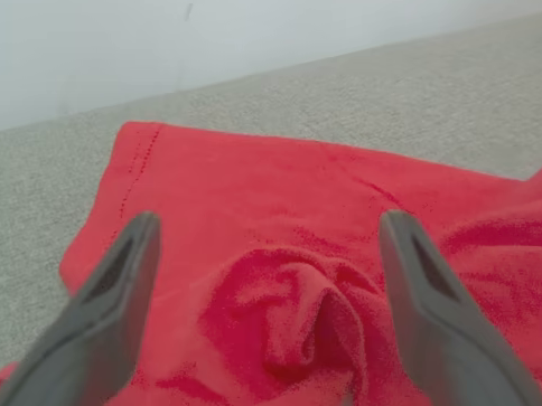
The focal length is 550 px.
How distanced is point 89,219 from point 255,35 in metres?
0.35

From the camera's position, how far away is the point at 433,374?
79mm

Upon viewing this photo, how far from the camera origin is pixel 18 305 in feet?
0.64

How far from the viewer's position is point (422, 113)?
0.34m

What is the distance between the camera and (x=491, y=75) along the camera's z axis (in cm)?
39.7

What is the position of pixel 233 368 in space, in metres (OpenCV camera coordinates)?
(-0.010, 0.042, 0.135)

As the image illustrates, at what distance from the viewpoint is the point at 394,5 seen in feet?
1.95

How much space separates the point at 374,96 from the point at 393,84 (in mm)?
29

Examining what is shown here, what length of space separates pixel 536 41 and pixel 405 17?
17.9 centimetres

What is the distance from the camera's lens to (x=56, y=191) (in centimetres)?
25.8

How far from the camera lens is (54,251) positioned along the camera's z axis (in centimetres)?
22.1

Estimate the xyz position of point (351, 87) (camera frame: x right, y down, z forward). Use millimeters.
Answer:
(55, -80, 376)

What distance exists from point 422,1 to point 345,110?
13.22 inches

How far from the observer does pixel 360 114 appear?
1.115ft

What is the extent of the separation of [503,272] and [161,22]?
40.6cm

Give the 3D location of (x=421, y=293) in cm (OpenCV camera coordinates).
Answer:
(2.3, 1.4, 8.4)

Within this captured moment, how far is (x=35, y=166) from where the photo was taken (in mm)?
279
